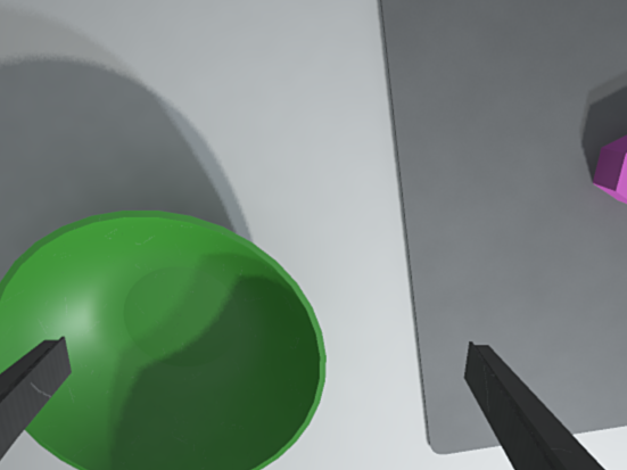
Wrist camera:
<question>What distance separates the bowl @ (x=163, y=349) from the camera?</question>
<answer>Approx. 9.7 in.</answer>
<question>The spot at (x=462, y=47) to the nut @ (x=623, y=163), how far?</question>
<answer>Approx. 3.7 in.</answer>
<question>Camera distance of the spot at (x=315, y=148)?</question>
<answer>Approx. 8.4 in.</answer>
<question>Is the distance from the camera to the spot at (x=93, y=101) smaller than the distance from the camera to the spot at (x=626, y=221)? Answer yes or no.</question>
<answer>Yes.</answer>
<question>Given 5 in, is the nut @ (x=623, y=163) nearer the camera than that? Answer yes or no.</question>
<answer>No.</answer>
